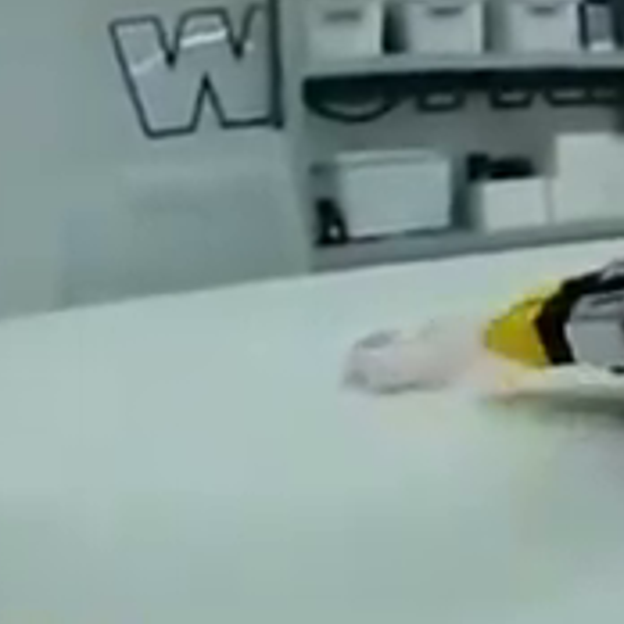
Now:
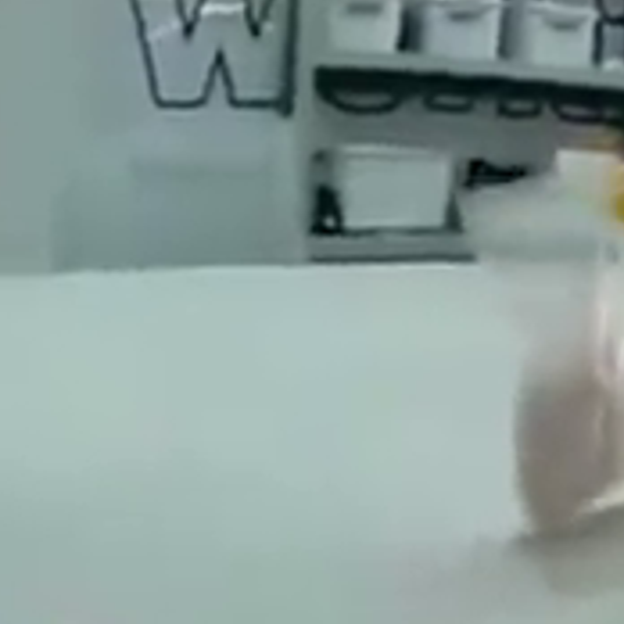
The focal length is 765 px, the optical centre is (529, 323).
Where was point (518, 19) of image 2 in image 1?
[500, 10]
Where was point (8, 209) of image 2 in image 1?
[11, 257]
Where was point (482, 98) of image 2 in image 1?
[473, 93]
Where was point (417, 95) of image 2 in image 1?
[408, 96]
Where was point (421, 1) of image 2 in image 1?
[400, 2]
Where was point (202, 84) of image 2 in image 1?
[190, 110]
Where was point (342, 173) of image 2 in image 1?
[341, 183]
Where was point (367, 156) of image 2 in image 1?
[364, 163]
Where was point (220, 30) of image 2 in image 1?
[204, 55]
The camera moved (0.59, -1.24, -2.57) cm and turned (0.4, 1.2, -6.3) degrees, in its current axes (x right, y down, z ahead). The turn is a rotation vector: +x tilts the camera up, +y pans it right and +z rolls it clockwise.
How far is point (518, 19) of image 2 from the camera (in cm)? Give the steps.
In image 1: (500, 10)
Lens distortion: too large to triangulate
Depth ≈ 249.1 cm
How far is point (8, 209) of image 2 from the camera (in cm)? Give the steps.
In image 1: (11, 257)
Lens distortion: too large to triangulate
Depth ≈ 219.6 cm
